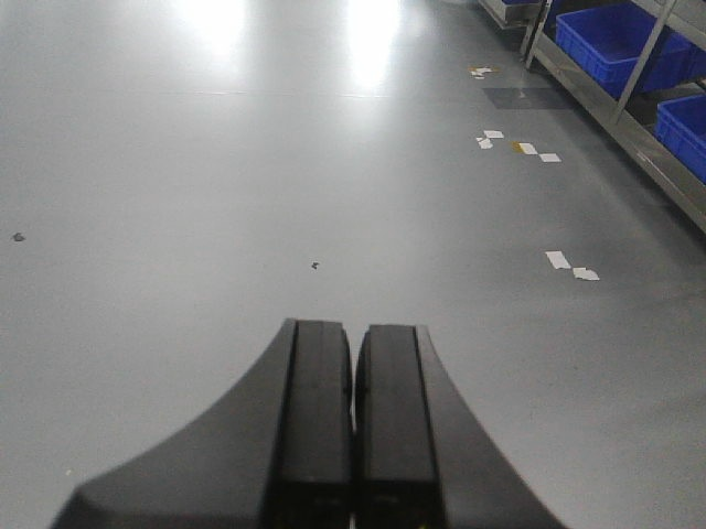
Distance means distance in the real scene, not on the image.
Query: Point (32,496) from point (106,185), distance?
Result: 90.4 centimetres
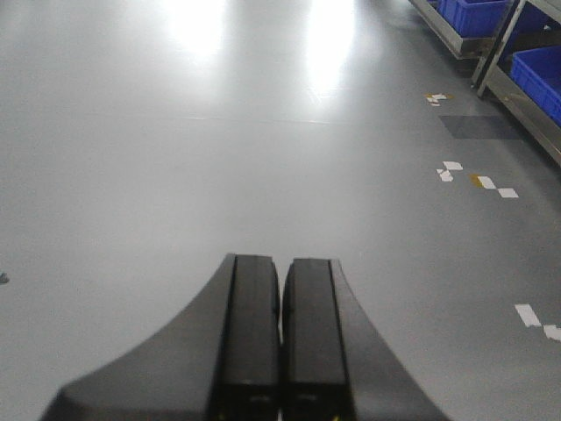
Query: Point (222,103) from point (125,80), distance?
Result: 48.1 centimetres
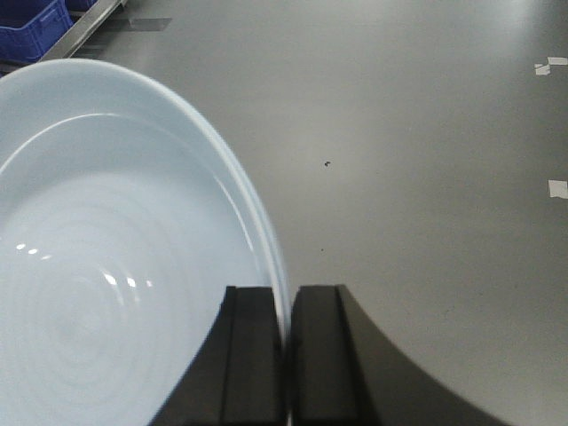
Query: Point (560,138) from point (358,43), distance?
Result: 95.3 centimetres
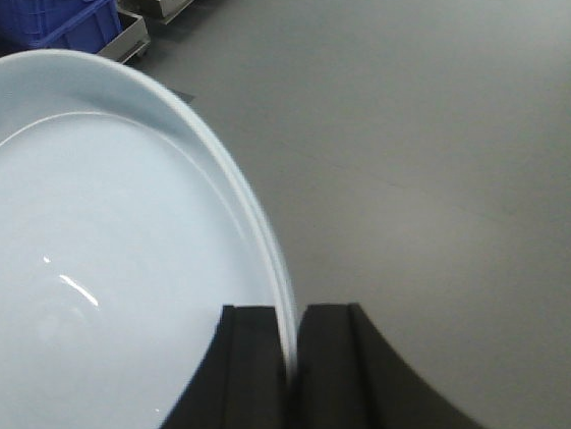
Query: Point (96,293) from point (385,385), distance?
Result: 11.5 centimetres
